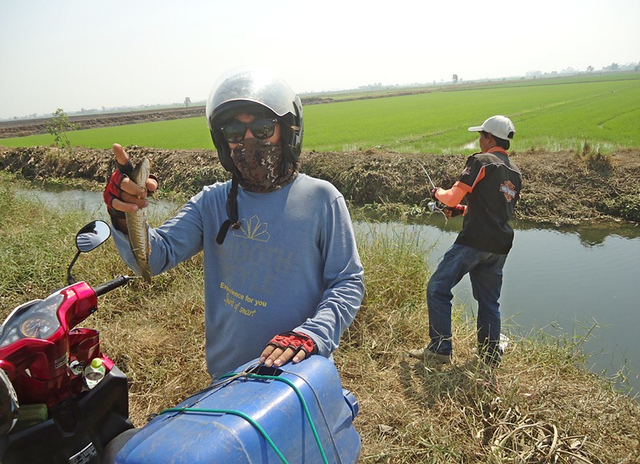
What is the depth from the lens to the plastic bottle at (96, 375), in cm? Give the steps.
Edges: (103, 361), (85, 383)
Real span across the view ≈ 10.9 cm
Span in pixels = √((103 − 85)² + (383 − 361)²) = 28 px
Focal length ≈ 430 px
Depth = focal length × real span / span in pixels = 430 × 10.9 / 28 = 167.4 cm
